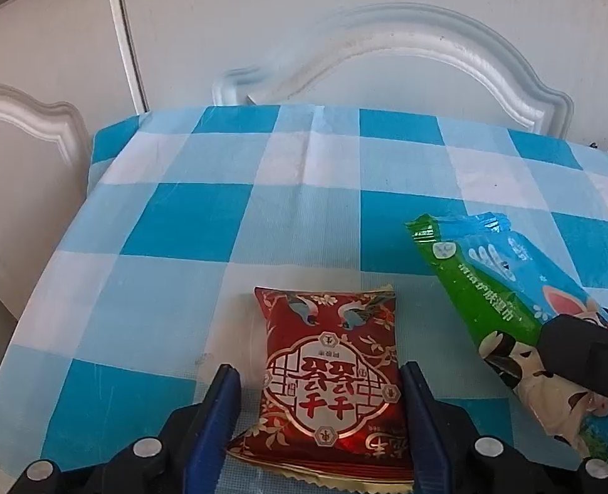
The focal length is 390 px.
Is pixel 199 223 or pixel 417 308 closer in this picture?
pixel 417 308

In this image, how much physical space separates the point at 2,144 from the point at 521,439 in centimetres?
46.1

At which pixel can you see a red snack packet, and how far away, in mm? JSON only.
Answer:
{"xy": [331, 388], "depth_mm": 104}

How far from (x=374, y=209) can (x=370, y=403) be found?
114mm

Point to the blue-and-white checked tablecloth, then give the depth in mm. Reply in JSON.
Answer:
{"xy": [212, 219], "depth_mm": 192}

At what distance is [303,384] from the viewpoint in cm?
10.4

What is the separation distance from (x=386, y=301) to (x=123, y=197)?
0.163 meters

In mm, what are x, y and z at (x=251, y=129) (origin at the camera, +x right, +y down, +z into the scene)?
(-37, -82, 256)

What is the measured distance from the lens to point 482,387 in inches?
4.89

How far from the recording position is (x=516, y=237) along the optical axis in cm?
13.7

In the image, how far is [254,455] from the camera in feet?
0.310

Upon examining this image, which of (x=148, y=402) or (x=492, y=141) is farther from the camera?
(x=492, y=141)

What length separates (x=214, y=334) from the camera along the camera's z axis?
0.144m

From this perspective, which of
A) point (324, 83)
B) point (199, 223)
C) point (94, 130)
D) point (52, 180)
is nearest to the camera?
point (199, 223)

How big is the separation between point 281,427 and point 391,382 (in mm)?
35

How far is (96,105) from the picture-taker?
272 millimetres

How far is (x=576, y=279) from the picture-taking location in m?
0.158

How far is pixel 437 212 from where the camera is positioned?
0.629 ft

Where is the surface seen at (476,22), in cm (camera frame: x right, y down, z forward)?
(11.7, -15.8, 21.4)
